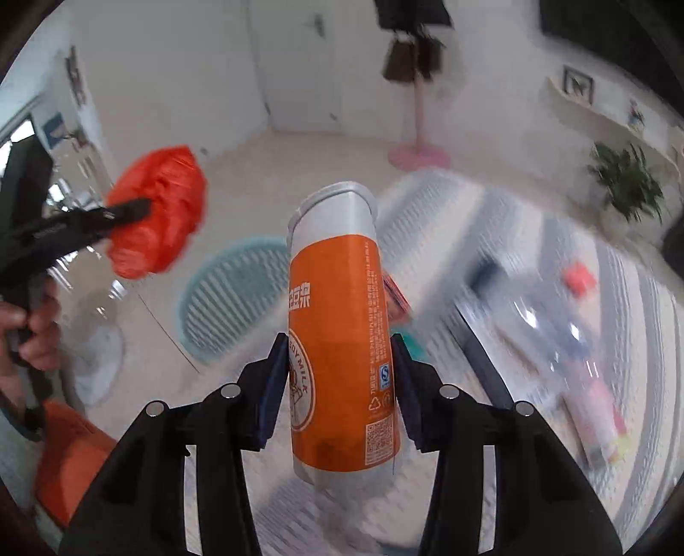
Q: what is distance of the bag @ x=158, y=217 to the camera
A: ~0.16 meters
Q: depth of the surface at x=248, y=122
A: ~1.92 meters
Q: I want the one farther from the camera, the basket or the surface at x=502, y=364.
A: The basket
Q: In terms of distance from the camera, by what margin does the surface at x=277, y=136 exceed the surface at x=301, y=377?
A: ~1.92 meters
